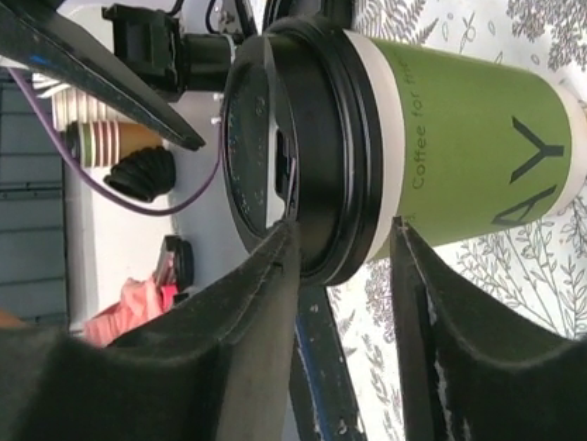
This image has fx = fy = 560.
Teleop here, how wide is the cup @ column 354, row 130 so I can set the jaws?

7.2 cm

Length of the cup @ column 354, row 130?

13.0 cm

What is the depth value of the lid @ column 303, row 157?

14.9 cm

